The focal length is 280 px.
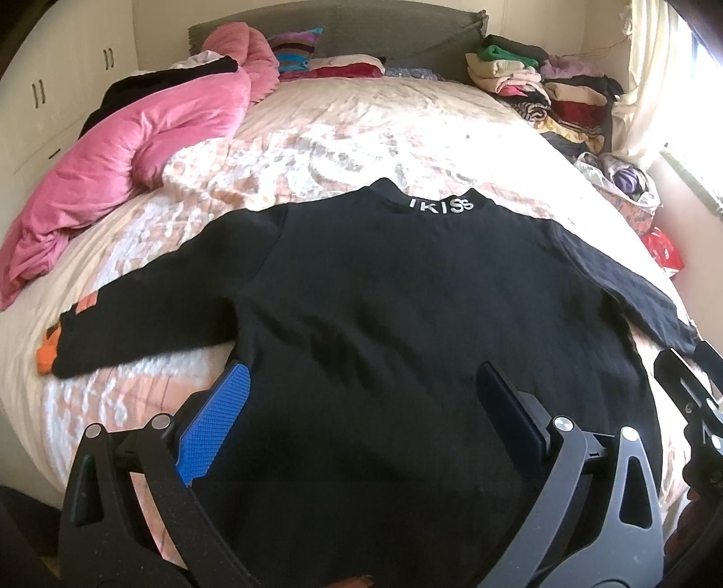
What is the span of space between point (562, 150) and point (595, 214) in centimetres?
125.5

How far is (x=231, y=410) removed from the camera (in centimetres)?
9.1

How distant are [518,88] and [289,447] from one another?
1.76 m

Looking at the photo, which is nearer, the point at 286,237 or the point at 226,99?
the point at 286,237

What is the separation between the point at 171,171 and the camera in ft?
1.33

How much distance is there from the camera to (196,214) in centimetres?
32.6

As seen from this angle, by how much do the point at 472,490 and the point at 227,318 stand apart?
0.733 ft

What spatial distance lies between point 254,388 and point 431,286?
0.557 ft

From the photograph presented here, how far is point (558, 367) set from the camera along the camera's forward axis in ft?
0.63

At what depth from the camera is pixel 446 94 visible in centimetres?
100.0

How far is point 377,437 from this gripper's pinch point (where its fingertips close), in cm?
6.4

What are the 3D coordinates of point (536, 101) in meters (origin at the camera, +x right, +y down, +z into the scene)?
(0.975, -1.039, 1.056)

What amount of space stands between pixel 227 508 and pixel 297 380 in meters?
0.11

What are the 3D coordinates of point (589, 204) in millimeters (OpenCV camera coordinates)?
(471, -173, 409)

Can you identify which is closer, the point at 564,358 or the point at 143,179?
the point at 564,358

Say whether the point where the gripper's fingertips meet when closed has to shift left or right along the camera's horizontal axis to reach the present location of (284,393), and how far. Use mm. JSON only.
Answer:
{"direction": "left", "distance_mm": 50}

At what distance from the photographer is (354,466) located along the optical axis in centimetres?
14.3

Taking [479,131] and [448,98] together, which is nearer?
[479,131]

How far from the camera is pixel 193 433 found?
0.06 metres

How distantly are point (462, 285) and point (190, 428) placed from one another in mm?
241

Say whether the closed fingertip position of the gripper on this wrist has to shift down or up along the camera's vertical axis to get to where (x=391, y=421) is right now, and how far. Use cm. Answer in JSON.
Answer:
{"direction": "down", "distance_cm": 5.1}

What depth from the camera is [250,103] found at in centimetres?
81.3

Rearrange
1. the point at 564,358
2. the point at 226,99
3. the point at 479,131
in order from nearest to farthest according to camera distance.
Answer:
the point at 564,358 < the point at 226,99 < the point at 479,131

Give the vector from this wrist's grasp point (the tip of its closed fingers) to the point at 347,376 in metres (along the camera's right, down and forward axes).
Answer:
(-0.009, 0.026, 0.056)

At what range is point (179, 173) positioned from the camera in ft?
1.34

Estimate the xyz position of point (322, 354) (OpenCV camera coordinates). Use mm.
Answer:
(-28, 48, 198)

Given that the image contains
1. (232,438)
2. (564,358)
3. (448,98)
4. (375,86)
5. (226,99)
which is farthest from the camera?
(375,86)
